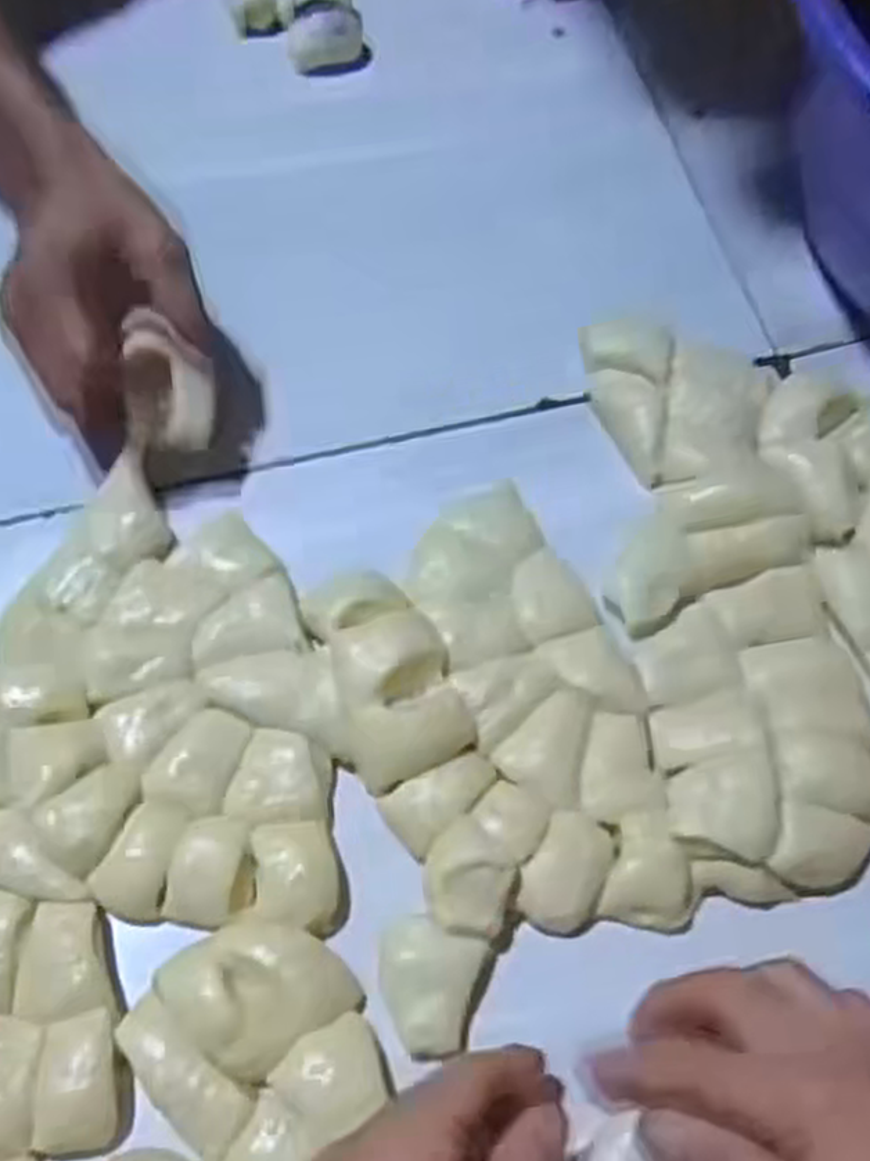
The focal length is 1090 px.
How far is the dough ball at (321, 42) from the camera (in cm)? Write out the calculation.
Edges: (285, 42), (366, 42)
True size ~ 4.5 cm
Size in pixels = 366 - 285 = 81 px
Depth = focal length * true size / size in pixels = 1090 * 4.5 / 81 = 60.6 cm
